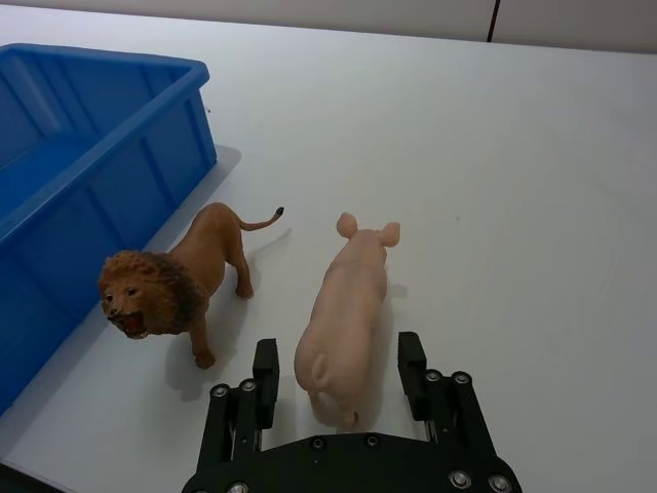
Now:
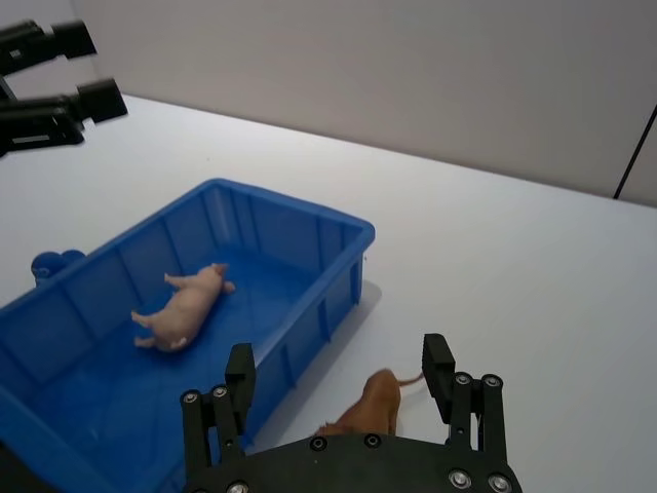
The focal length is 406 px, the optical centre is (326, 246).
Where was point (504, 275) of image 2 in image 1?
[374, 120]
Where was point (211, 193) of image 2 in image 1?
[11, 64]
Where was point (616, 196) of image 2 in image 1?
[489, 39]
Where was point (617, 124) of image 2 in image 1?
out of view
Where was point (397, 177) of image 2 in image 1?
[262, 47]
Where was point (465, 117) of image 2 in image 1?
out of view
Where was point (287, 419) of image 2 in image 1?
hidden
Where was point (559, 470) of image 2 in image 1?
[425, 280]
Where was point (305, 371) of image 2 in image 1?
[150, 241]
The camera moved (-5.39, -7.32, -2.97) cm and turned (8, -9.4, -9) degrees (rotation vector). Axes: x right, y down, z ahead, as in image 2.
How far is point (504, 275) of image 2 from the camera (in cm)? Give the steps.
In image 1: (374, 120)
Lens distortion: small
Without the rotation = (374, 120) rotated by (-8, 9.4, 9) degrees = (456, 191)
Shift in y = 191 − 275 = -84 px
Pixels from centre = 191 − 246 = -55 px
Depth = (focal length × move down − pixels from centre × move ahead) ÷ shift = (406 × (-7.32) − (-55) × (-2.97)) ÷ (-84) = (-2971.92 − 163.35) ÷ (-84) = -3135.27 ÷ (-84) = 37.3 cm
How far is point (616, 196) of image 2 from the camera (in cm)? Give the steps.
In image 1: (489, 39)
Lens distortion: small
Without the rotation = (489, 39) rotated by (-8, 9.4, 9) degrees = (588, 125)
Shift in y = 125 − 196 = -71 px
Pixels from centre = 125 − 246 = -121 px
Depth = (focal length × move down − pixels from centre × move ahead) ÷ shift = (406 × (-7.32) − (-121) × (-2.97)) ÷ (-71) = (-2971.92 − 359.37) ÷ (-71) = -3331.29 ÷ (-71) = 46.9 cm
